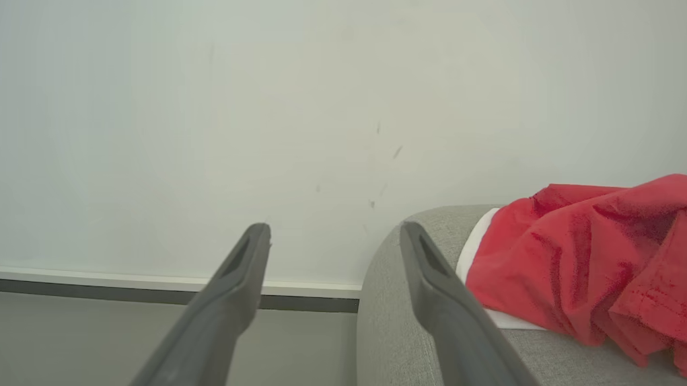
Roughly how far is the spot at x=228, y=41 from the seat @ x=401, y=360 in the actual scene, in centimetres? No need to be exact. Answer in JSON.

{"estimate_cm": 43}

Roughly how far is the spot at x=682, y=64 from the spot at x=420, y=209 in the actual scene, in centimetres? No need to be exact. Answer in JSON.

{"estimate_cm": 41}

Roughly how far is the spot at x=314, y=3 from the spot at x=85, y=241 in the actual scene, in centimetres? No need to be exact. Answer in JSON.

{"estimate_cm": 57}

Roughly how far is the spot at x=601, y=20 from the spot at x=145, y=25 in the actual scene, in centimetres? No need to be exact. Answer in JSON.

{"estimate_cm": 59}

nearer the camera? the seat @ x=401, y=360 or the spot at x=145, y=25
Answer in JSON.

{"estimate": "seat @ x=401, y=360"}

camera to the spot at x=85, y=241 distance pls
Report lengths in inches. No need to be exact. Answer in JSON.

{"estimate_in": 23}

